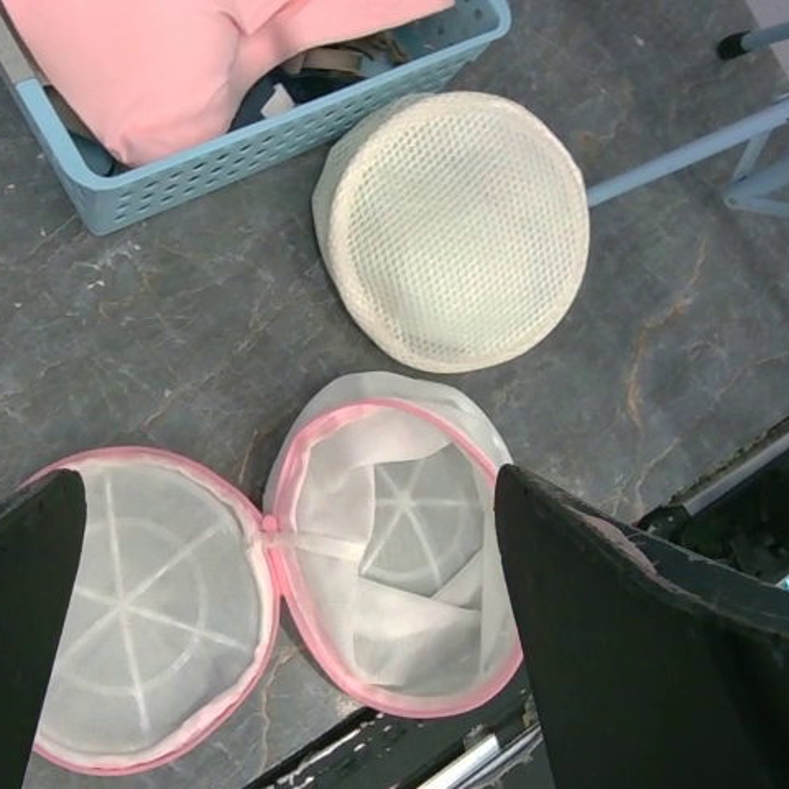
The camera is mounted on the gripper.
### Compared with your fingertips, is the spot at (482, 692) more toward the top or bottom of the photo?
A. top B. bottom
B.

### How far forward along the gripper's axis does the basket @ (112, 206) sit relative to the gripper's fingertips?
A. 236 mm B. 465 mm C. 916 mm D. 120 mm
A.

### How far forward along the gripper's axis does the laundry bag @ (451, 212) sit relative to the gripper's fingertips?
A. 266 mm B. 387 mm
A.

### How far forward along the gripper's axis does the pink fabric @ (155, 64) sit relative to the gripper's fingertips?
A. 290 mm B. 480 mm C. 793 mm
A.

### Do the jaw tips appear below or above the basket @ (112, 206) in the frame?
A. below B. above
A.

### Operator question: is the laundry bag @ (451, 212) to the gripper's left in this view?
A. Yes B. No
B.

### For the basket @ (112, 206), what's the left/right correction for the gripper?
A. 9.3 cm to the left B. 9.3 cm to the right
A.

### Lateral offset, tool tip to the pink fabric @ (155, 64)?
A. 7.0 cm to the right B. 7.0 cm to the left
B.

